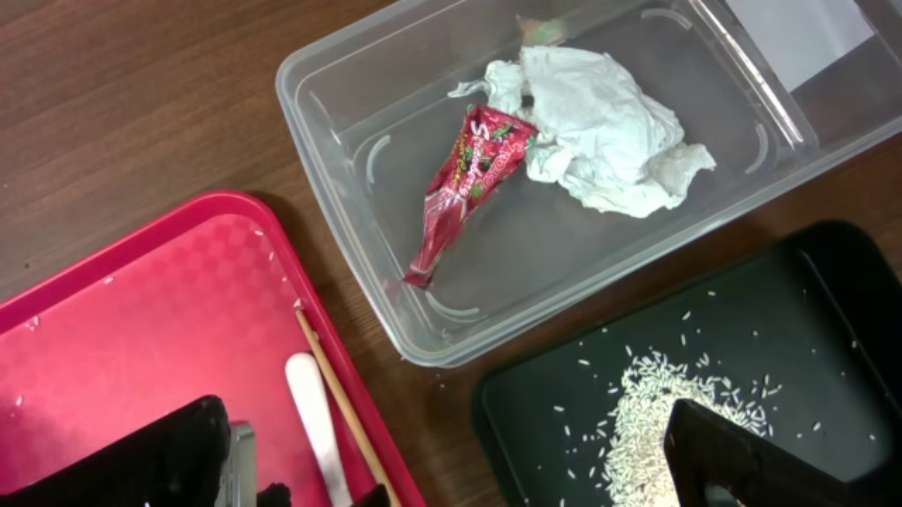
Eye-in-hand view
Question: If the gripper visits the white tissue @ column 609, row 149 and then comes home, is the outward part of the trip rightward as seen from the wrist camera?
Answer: Yes.

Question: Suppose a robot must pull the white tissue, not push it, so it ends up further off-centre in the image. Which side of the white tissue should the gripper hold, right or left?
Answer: Right.

